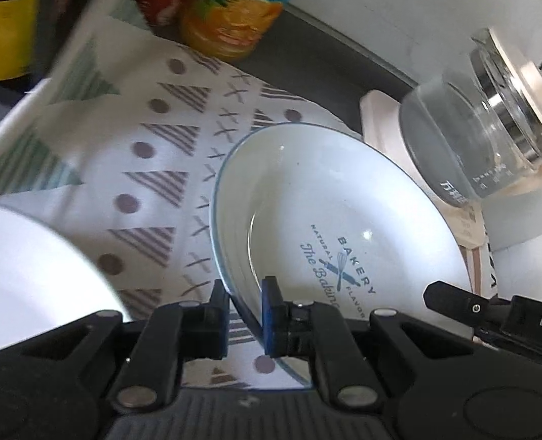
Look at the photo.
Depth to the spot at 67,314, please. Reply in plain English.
That's 19.5 centimetres.

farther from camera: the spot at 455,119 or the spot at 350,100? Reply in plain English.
The farther one is the spot at 350,100.

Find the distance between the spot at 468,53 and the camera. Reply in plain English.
I'd say 31.1 centimetres.

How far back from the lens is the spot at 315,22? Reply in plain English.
38.4 centimetres.

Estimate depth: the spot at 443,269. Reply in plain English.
22.4 centimetres or so.

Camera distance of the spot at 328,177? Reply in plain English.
About 22.5 centimetres from the camera.

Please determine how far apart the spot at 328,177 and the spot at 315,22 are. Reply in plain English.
Estimated: 25.3 centimetres.

